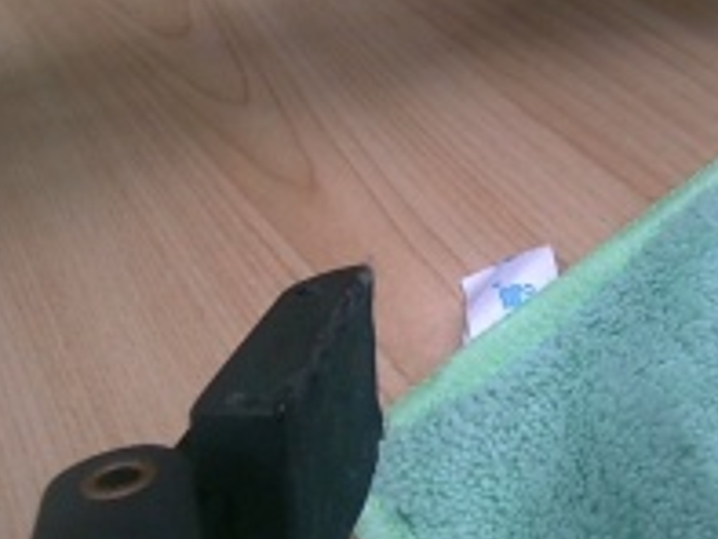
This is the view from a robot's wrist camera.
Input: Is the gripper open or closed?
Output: It cannot be determined with certainty, because only one dark, pointed part of what appears to be the gripper is clearly visible.
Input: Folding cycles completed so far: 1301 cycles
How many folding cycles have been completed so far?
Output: 1301 cycles
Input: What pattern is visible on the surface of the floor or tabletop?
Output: The surface displays a wood-grain pattern of fine, flowing lines.
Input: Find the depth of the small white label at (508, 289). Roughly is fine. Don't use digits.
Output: Sixteen centimetres.
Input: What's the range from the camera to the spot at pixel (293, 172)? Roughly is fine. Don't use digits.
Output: Twenty centimetres.
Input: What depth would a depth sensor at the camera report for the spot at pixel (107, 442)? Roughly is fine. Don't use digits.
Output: Sixteen centimetres.
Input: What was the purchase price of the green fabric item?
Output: The photo does not show the purchase price, so it cannot be determined.
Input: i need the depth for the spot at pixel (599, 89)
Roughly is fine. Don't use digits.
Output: Nineteen centimetres.
